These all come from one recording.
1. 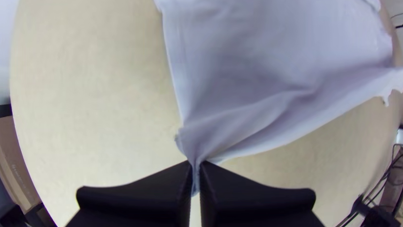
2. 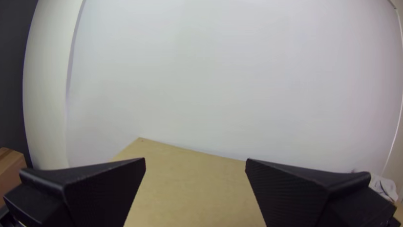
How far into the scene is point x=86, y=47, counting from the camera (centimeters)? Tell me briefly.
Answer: Estimated at 54.0 centimetres.
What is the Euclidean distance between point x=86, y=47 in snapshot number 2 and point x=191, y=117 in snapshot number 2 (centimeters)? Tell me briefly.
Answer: Looks like 52.7 centimetres.
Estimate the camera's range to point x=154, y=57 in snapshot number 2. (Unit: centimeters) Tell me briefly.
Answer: I'd say 53.1 centimetres.
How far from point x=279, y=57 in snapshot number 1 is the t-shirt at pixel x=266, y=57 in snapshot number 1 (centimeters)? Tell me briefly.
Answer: Looks like 1.9 centimetres.
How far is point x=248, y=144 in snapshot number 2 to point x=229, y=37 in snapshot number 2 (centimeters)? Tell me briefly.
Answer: Just about 36.3 centimetres.
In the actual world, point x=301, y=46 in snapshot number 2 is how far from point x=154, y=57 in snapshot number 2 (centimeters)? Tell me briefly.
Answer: ~51.8 centimetres
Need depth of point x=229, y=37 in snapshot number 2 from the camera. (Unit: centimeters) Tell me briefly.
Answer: Looks like 50.7 centimetres.
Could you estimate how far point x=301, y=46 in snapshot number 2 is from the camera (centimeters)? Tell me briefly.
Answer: Maybe 49.2 centimetres.
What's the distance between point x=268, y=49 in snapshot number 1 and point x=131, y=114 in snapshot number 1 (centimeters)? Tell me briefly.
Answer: It's about 16.7 centimetres.
